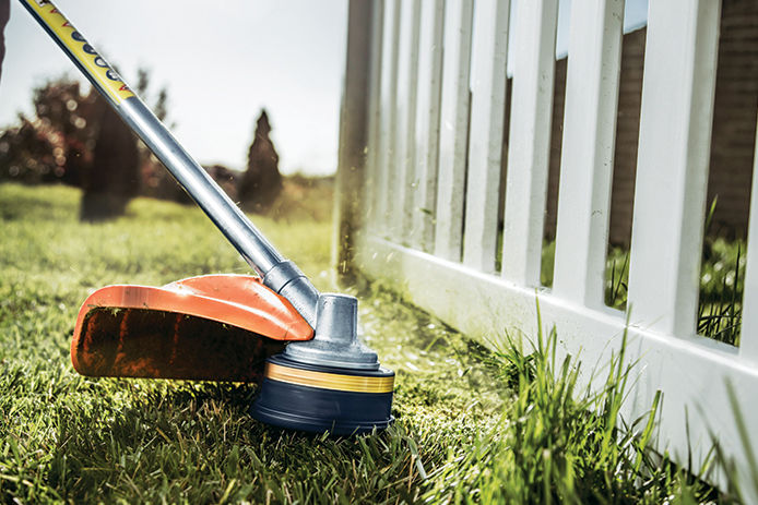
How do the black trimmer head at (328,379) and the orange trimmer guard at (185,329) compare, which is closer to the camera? The black trimmer head sits closer.
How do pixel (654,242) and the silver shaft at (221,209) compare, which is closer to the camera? Pixel (654,242) sits closer.
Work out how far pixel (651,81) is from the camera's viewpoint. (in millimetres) 778 millimetres or so.
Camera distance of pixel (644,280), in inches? Approximately 30.9 inches.
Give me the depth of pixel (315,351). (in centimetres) It's roughly 80.2 centimetres from the lens.
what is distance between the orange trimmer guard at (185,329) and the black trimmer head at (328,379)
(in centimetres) Somewhere around 18.2 centimetres.
